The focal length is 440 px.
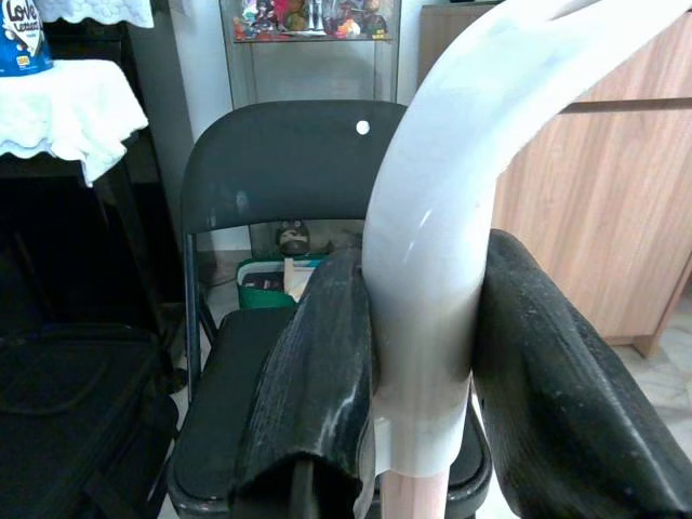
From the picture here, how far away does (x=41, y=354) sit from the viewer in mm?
910

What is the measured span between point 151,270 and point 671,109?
114.4cm

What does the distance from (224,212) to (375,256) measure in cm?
61.6

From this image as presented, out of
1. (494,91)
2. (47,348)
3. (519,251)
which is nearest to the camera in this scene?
(494,91)

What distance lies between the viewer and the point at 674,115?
86.3cm

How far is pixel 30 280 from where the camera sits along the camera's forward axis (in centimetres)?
95.4

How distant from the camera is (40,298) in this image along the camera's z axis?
97.0 centimetres

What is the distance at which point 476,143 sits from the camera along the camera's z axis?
0.204 ft

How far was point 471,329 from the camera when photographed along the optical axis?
7.8 cm

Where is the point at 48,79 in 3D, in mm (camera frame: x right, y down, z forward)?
(-488, -285, 709)

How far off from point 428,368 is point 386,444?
0.030 metres

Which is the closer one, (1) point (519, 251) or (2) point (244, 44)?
(1) point (519, 251)

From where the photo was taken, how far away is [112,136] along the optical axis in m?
0.748

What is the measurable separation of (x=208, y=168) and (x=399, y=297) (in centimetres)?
62.9

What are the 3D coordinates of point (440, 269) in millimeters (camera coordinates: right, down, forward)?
(15, 2, 69)

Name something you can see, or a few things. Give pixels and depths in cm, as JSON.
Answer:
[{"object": "dustpan handle", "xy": [434, 271], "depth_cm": 6.9}]

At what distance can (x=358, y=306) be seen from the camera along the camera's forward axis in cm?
6.9

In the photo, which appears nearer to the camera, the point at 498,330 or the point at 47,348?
the point at 498,330
